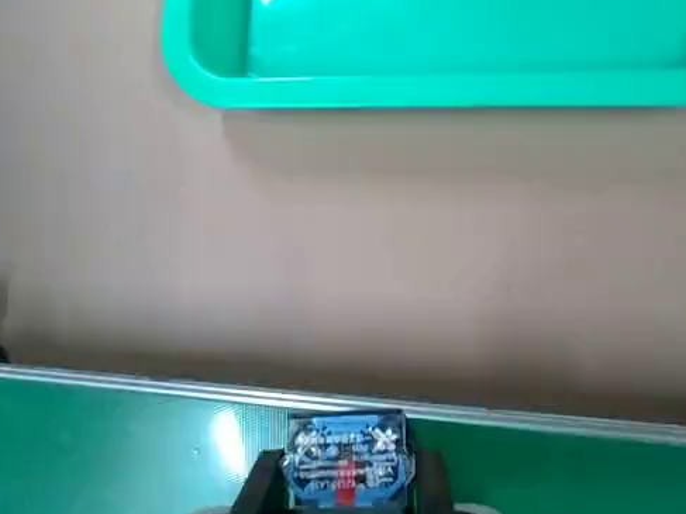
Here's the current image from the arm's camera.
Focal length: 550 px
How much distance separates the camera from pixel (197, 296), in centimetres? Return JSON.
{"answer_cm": 27.2}
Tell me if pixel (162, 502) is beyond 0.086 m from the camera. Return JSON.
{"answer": true}
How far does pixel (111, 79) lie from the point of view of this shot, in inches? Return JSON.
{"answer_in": 11.8}
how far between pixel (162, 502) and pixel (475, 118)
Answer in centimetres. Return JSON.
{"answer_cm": 19.9}
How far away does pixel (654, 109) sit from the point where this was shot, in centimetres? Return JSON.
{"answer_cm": 22.5}
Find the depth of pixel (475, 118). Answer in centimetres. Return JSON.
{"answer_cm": 24.5}
